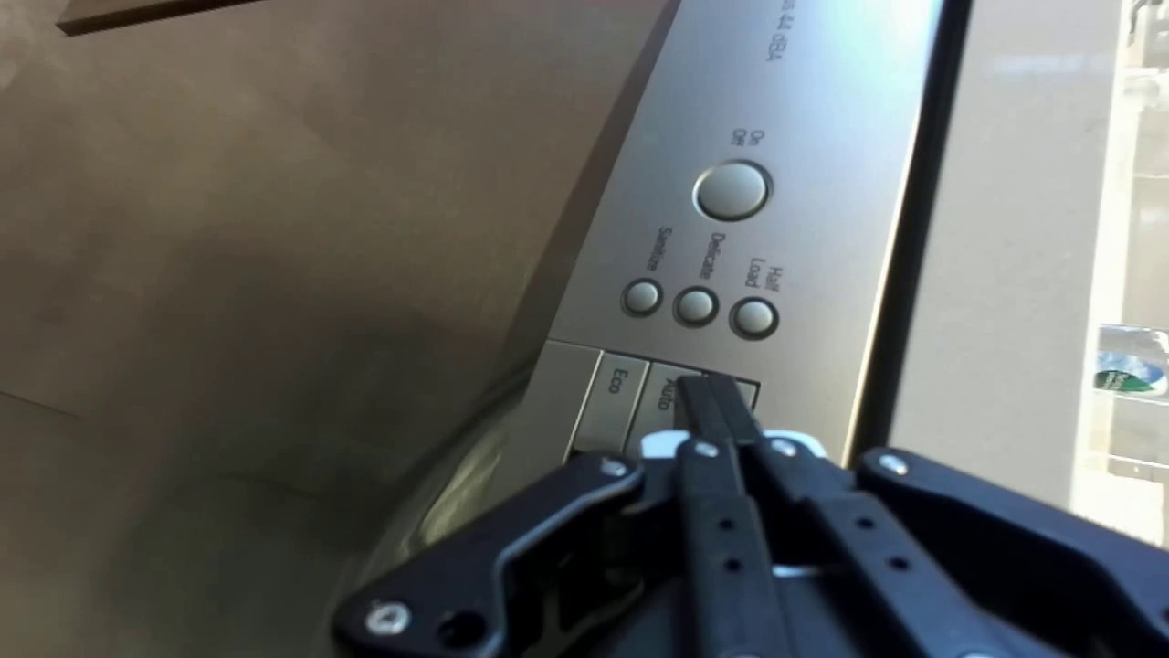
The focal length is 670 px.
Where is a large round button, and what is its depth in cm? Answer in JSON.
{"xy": [732, 185], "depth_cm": 20.9}
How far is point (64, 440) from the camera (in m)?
0.68
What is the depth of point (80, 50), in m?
0.69
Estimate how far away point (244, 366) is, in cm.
77.6
